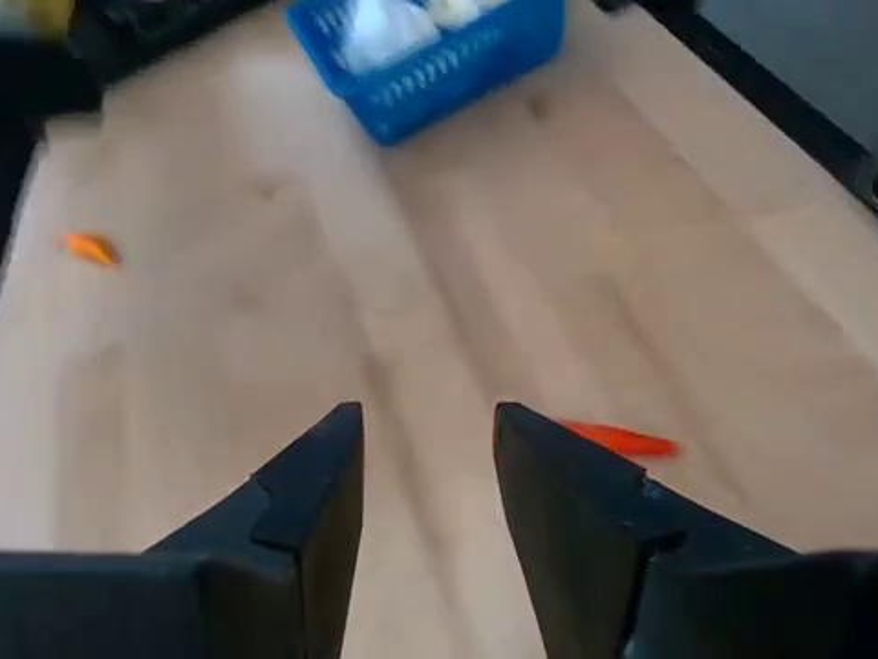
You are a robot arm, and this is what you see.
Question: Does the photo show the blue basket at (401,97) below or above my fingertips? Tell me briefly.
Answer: The blue basket at (401,97) appears above the fingertips in the photo.

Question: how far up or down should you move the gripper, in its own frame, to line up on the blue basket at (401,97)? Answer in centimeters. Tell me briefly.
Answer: It's 6.8 centimeters up in the gripper's frame.

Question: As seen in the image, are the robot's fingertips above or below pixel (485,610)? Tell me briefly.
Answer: In the image, the robot's fingertips are above pixel (485,610).

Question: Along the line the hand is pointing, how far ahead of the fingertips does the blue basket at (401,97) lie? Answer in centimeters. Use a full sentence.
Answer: Measured along the approach axis, the fingertips are short of the blue basket at (401,97) by 26.8 centimeters.

